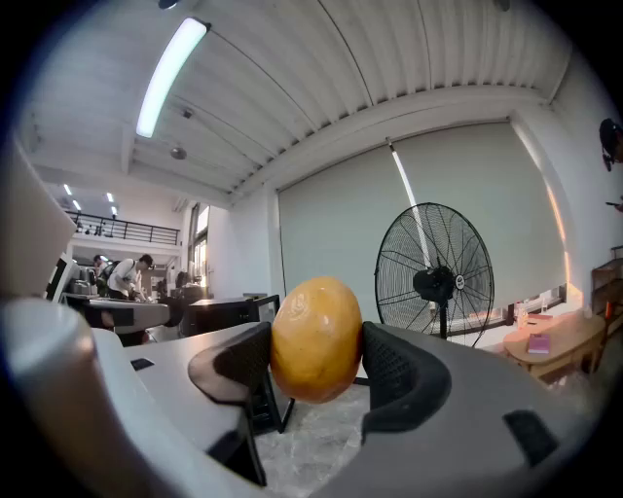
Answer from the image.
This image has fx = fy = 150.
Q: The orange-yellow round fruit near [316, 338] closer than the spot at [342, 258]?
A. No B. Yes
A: B
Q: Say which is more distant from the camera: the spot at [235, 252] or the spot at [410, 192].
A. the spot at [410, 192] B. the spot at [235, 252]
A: B
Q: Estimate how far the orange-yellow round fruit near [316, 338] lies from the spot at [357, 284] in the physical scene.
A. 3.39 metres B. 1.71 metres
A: B
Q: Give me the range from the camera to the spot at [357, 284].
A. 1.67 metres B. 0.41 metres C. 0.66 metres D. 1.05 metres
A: A
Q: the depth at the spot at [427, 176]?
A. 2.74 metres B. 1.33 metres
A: B
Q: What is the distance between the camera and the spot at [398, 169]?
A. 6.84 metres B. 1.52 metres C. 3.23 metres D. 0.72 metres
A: B
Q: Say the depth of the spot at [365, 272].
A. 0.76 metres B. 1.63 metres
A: B
